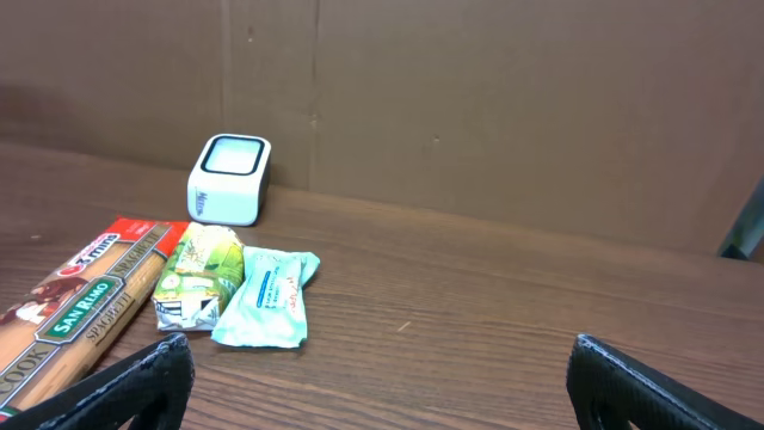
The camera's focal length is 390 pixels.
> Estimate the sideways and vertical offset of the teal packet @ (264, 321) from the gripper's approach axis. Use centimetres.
9.8cm left and 14.8cm down
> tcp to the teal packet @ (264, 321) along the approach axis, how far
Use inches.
7.4in
